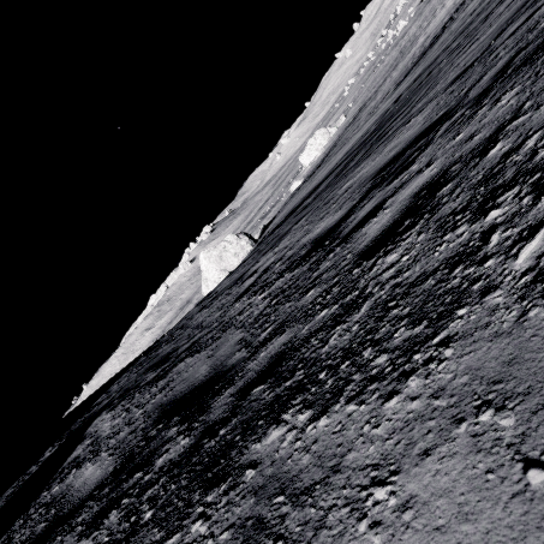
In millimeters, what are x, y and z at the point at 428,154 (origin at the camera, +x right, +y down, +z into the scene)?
(1561, -1190, 3823)

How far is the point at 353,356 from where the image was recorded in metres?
1.82

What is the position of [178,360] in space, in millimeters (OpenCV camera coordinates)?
(-1466, 1366, 6064)

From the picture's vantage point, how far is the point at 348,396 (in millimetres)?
1561

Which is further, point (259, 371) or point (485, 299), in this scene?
point (259, 371)

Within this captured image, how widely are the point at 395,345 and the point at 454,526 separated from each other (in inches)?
31.8

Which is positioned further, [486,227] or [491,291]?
[486,227]

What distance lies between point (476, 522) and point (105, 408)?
774 centimetres

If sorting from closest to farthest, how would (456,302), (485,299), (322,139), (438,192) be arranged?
(485,299)
(456,302)
(438,192)
(322,139)

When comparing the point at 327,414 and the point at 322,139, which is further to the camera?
the point at 322,139

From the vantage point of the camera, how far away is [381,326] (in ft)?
6.09

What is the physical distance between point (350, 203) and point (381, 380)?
13.8ft

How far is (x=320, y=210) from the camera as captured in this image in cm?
709

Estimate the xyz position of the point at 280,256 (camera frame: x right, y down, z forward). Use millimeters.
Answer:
(142, -292, 6655)

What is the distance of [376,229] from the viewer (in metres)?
3.25

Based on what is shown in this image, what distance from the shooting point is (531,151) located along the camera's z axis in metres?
1.97

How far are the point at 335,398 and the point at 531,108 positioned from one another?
2232 mm

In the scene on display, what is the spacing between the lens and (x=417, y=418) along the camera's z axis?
1166mm

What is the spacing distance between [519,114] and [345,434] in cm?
241

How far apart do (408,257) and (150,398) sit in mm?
4161

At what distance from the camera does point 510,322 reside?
119 cm

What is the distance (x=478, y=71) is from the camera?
17.1 feet

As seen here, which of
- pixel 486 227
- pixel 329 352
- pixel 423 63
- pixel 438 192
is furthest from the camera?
pixel 423 63
